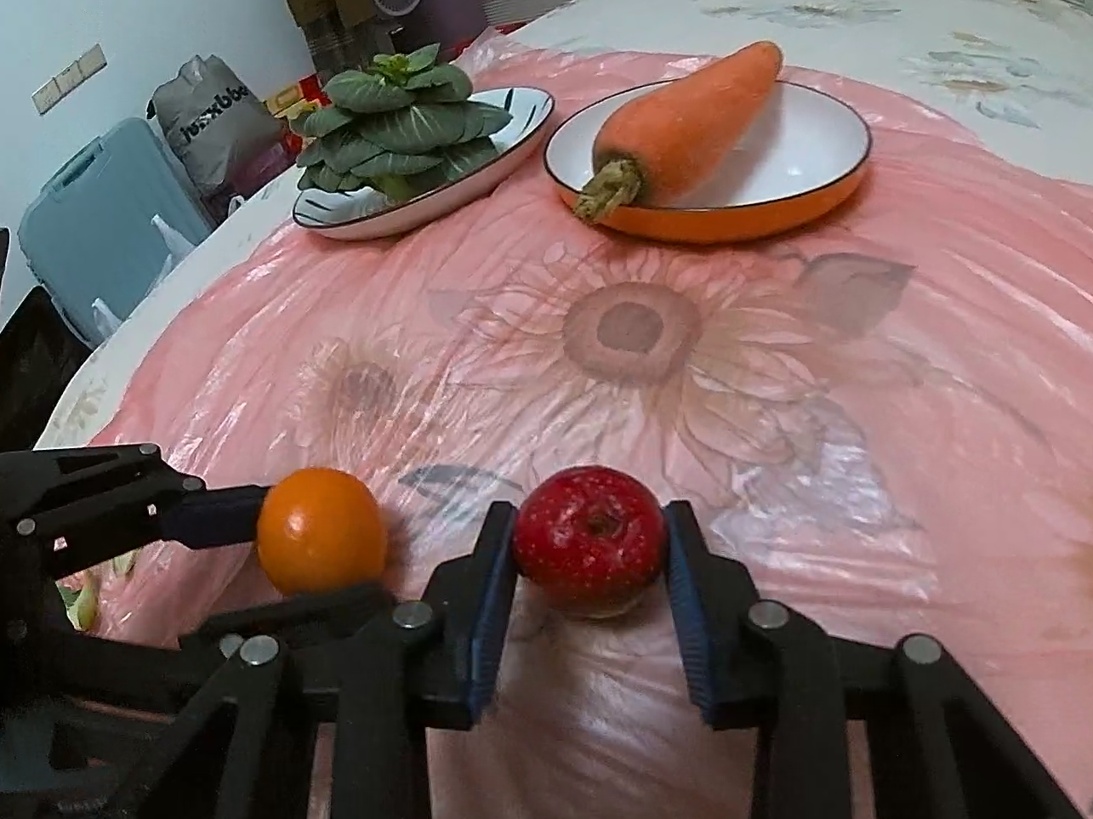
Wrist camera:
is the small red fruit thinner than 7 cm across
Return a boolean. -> true
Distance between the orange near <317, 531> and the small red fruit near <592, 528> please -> roughly 7.5 cm
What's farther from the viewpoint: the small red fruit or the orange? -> the orange
